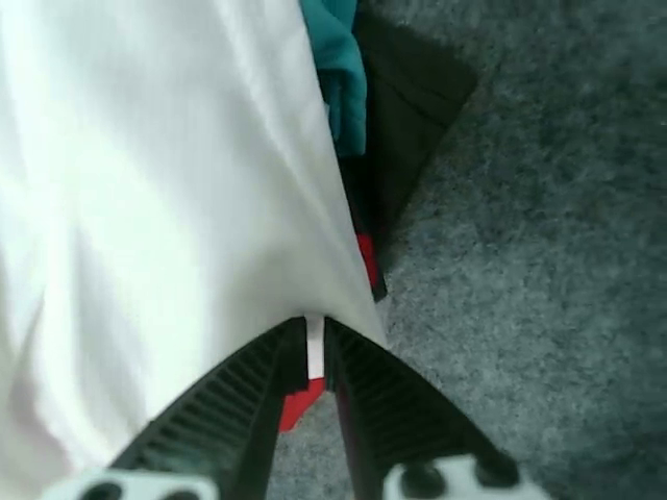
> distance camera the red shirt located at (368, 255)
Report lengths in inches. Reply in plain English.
The camera is separated from the red shirt located at (368, 255) by 5.8 inches.
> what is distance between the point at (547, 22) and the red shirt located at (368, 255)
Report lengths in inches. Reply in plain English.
Measured point to point, the point at (547, 22) and the red shirt located at (368, 255) are 3.5 inches apart.
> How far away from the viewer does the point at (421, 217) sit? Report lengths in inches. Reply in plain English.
In this image, the depth of the point at (421, 217) is roughly 6.4 inches.
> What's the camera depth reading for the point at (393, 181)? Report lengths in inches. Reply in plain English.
The point at (393, 181) has a depth from the camera of 6.0 inches.
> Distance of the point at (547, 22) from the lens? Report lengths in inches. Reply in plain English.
The scene depth at the point at (547, 22) is 5.6 inches.
